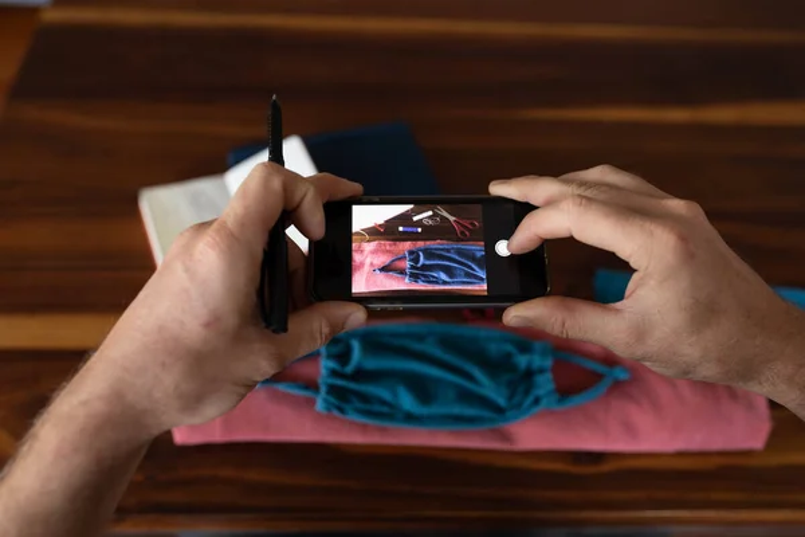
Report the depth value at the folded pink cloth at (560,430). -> Roughly 61.1 centimetres.
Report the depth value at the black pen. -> Roughly 50.5 centimetres.
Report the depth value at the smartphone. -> Roughly 57.8 centimetres.
